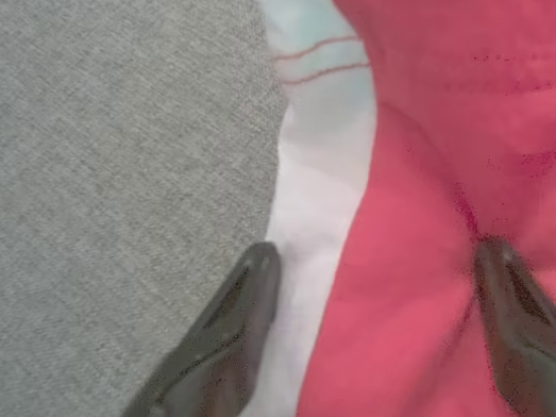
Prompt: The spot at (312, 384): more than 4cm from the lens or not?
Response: Yes

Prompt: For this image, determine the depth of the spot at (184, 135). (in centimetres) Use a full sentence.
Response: The distance between the lens and the spot at (184, 135) is 14.1cm.

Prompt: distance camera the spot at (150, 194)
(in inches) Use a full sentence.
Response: The z-distance from the camera to the spot at (150, 194) is 5.3in.

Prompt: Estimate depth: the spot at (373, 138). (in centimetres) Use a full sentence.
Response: Measured from the camera, the spot at (373, 138) is 10.0cm away.

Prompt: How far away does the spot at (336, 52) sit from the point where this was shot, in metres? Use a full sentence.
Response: In camera coordinates, the spot at (336, 52) has a depth of 0.102m.

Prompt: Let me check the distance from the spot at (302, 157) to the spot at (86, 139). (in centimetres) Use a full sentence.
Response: Between the spot at (302, 157) and the spot at (86, 139), the distance is 6.8cm.

